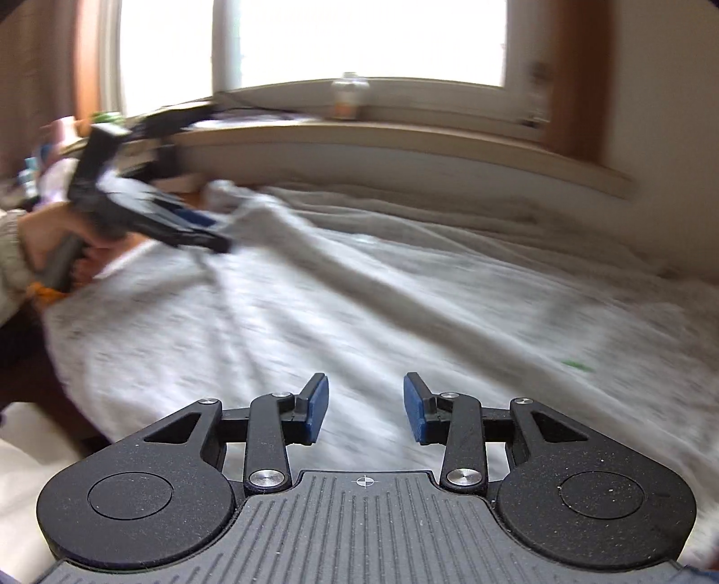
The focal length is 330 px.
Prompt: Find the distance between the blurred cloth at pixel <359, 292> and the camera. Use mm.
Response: 284 mm

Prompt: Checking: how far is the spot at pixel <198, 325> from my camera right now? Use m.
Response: 0.244 m

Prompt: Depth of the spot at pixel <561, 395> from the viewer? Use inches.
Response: 7.5 in

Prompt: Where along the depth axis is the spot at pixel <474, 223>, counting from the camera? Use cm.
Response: 38.0 cm

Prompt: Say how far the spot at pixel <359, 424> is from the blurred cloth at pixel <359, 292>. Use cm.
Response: 13.0 cm

